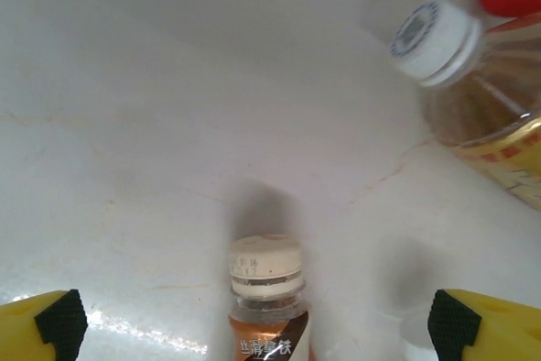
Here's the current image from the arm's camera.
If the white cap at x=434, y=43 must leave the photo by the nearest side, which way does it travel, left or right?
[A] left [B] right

B

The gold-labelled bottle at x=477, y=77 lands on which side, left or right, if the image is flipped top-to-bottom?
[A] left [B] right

B

